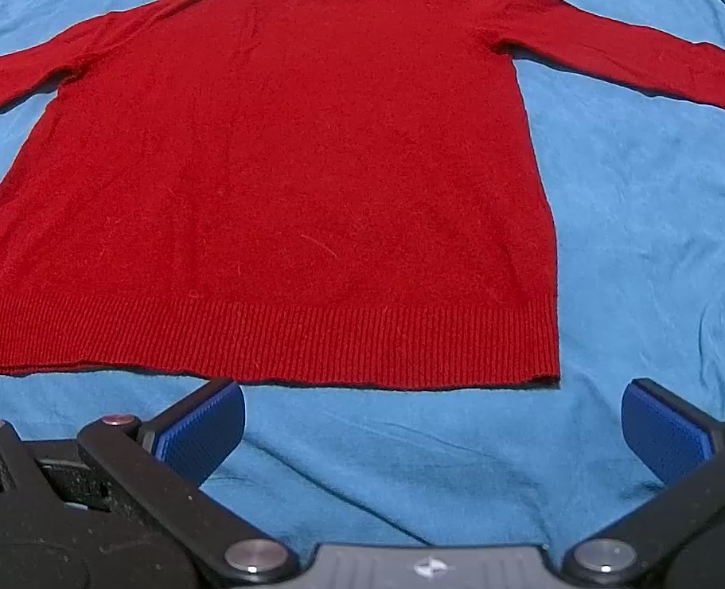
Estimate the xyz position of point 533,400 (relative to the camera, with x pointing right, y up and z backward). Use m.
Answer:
(0.092, -0.059, -0.308)

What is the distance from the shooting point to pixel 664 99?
0.467m

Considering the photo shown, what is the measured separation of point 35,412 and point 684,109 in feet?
1.872

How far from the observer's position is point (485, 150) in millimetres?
424

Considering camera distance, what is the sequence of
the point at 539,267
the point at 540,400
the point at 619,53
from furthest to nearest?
the point at 619,53, the point at 539,267, the point at 540,400

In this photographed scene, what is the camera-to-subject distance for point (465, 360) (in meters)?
0.324

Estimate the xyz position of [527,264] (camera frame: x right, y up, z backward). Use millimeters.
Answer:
(102, 18, -356)

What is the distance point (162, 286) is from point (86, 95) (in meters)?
0.275

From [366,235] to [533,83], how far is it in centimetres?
23.4

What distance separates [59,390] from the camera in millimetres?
329

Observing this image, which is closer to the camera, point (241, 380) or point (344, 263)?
point (241, 380)

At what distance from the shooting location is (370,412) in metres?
0.313

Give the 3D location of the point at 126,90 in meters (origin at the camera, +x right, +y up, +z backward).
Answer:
(-0.230, 0.188, -0.507)

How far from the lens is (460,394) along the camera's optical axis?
0.315 m

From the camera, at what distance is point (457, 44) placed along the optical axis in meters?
0.521

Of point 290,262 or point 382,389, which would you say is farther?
point 290,262

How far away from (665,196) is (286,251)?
0.920 ft

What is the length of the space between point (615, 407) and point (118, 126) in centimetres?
44.6

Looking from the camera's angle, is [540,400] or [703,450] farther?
[540,400]

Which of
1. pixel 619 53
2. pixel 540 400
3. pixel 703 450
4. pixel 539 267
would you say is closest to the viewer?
pixel 703 450

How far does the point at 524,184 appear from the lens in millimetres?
401

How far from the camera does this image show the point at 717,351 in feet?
1.038

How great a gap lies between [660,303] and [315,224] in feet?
0.763
